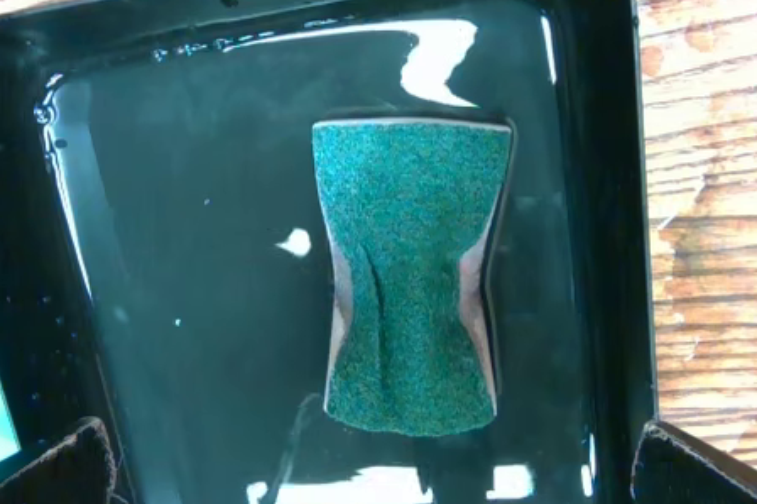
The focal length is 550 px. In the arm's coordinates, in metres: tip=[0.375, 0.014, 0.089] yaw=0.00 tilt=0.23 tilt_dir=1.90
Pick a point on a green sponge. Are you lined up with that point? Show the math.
Green sponge: at (409, 269)
Going straight down, the gripper lands at: (388, 322)
Gap right in the image ≈ 0.005 m
Gap up in the image ≈ 0.016 m
Image right, in the arm's axes = (cos(yaw), sin(yaw)) = (cos(0.00), sin(0.00)) = (1.000, 0.000)
Image up, in the arm's axes = (-sin(yaw), cos(yaw)) = (0.000, 1.000)
Move = gap right × image right + gap up × image up = 0.005 × (1.000, 0.000) + 0.016 × (0.000, 1.000) = (0.005, 0.016) m
Target = tip + move = (0.375, 0.014) + (0.005, 0.016) = (0.380, 0.030) m
Distance to move = √(0.005² + 0.016²) = 0.017 m
Lined up (within 0.02 m)? 0.017 < 0.02, so yes
